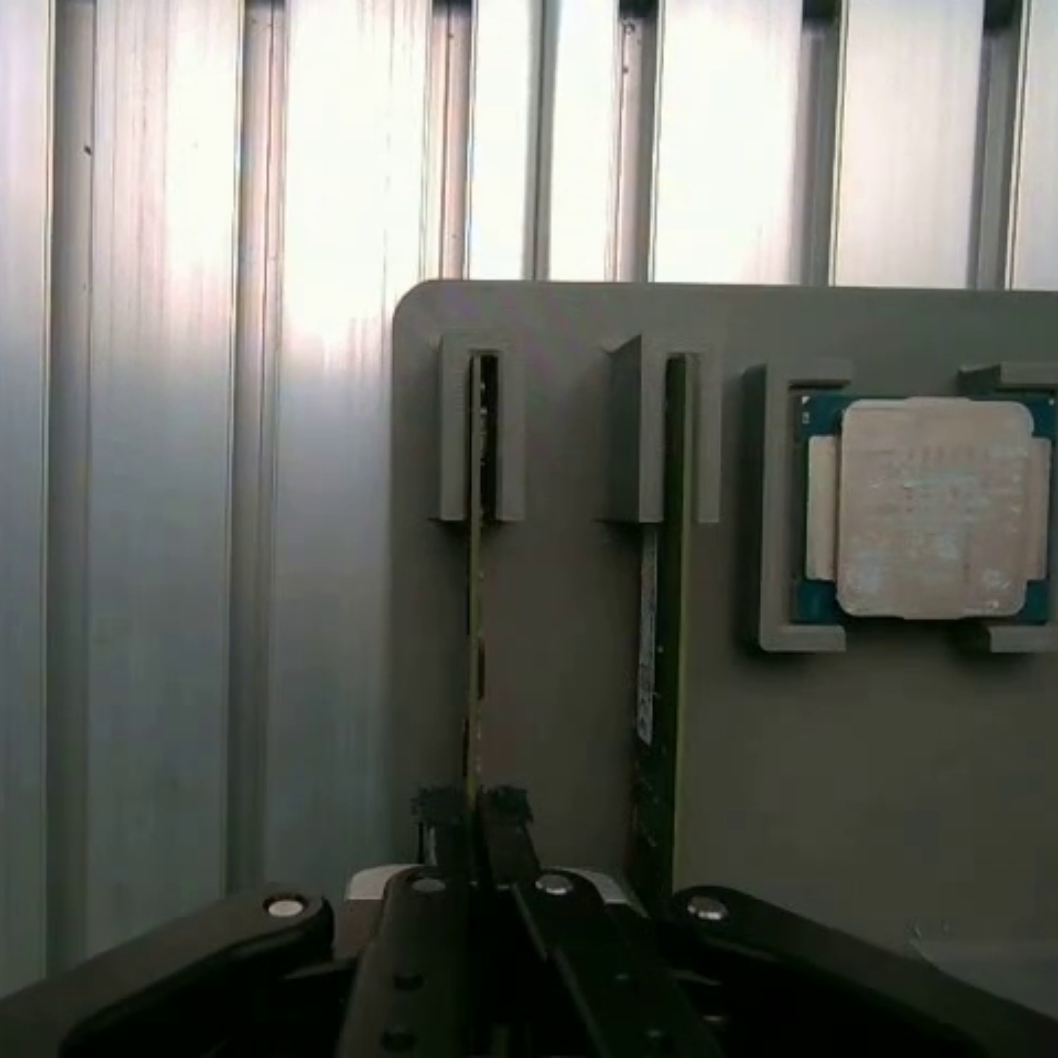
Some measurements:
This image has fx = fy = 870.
Input: Is the square silver processor narrower than a width of 30 mm? Write 1 for yes and 0 for no.
Output: 0
Input: The square silver processor remains still. In the picture, must the grey holder @ x=565, y=662 travel down or up to get to it?
Output: up
Input: Taking the square silver processor as the reference point, is the ram to the right or to the left in the picture?
Output: left
